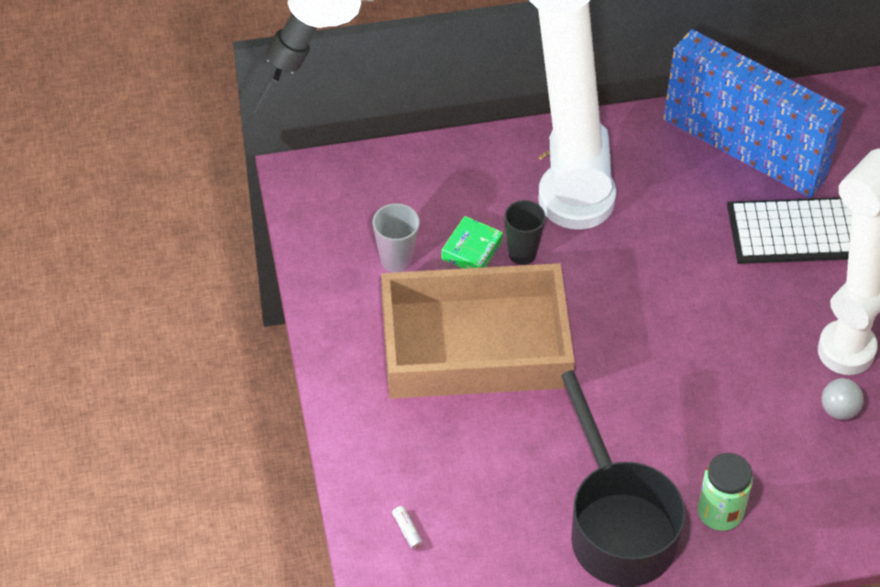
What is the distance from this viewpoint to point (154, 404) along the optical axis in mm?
4086

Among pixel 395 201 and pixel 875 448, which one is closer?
pixel 875 448

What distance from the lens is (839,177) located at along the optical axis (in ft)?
11.671

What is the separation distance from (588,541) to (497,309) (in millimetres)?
517

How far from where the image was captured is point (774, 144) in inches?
137.43

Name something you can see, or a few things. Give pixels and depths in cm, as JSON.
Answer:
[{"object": "keyboard", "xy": [790, 230], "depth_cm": 346.4}]

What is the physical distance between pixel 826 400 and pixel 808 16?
34.23 inches

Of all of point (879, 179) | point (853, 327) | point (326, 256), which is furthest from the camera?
point (326, 256)

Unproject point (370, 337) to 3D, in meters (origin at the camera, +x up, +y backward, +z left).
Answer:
(-0.073, -3.344, 0.116)

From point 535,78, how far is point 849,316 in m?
0.842

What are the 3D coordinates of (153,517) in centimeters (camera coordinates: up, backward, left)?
(-44.0, -393.1, 56.3)

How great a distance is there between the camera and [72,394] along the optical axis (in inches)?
161.34

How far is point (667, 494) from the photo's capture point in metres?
3.103

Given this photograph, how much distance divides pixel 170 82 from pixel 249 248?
0.522 metres

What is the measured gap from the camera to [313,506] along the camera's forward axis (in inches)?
155.48

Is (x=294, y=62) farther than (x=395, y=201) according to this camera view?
No

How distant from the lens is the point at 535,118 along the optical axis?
11.913 ft

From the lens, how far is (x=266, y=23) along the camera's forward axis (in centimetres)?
471.6
